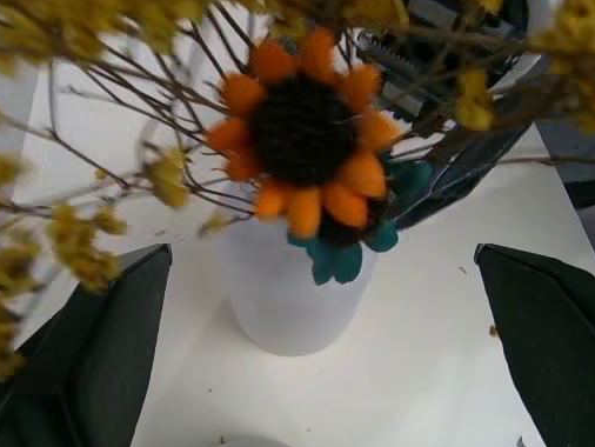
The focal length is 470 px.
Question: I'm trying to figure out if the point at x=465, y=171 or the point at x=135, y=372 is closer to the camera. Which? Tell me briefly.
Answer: Going with the point at x=135, y=372.

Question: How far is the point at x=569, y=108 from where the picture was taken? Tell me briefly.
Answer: Looks like 3.4 inches.

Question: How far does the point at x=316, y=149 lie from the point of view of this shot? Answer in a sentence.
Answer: Its depth is about 3.7 inches.

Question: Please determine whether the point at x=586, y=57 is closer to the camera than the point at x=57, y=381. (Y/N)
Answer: N

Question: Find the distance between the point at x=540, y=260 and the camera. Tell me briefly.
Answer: Looks like 3.4 inches.

